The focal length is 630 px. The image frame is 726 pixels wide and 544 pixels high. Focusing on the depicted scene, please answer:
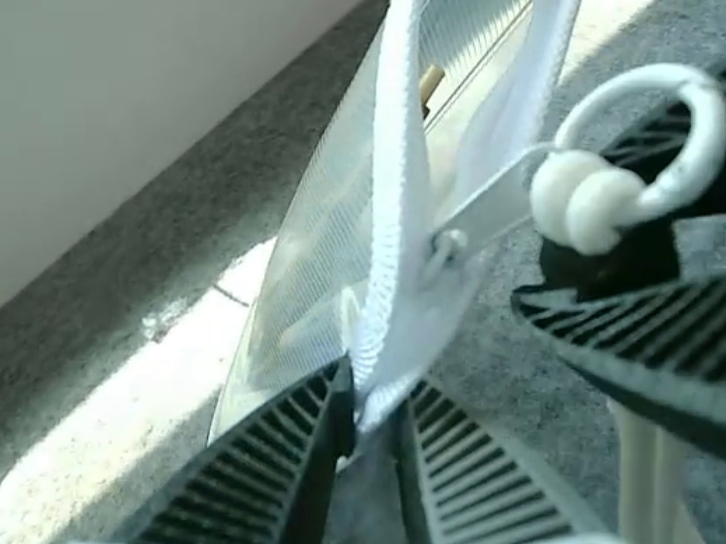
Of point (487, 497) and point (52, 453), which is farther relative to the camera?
point (52, 453)

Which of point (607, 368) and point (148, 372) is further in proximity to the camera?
point (148, 372)

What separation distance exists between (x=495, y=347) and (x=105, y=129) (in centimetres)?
29.9

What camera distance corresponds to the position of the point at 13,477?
1.065 ft

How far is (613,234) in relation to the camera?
8.6cm

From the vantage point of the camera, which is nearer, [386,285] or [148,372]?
[386,285]

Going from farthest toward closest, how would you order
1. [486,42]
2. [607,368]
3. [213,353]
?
1. [213,353]
2. [486,42]
3. [607,368]

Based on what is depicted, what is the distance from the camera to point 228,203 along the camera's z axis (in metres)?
0.402

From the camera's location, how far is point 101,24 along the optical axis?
0.390 meters

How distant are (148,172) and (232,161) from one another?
66mm

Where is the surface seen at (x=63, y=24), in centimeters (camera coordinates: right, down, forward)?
(-17.6, -14.5, 37.8)

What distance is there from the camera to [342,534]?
240mm

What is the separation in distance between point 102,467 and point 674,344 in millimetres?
298

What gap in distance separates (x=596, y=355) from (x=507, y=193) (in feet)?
0.107

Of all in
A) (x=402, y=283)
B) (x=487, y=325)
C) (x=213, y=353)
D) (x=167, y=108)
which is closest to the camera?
(x=402, y=283)

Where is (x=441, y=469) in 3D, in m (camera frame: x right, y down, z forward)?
(0.012, 0.030, 0.097)

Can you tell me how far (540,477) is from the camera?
3.63 inches

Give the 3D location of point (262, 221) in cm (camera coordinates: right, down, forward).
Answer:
(-6.0, -3.0, 37.8)

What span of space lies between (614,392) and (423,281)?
4.3cm

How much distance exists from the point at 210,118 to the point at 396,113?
37.2cm

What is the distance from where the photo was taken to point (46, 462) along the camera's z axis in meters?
0.323

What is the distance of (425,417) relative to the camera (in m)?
0.111

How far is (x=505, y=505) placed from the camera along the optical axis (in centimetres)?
8.8
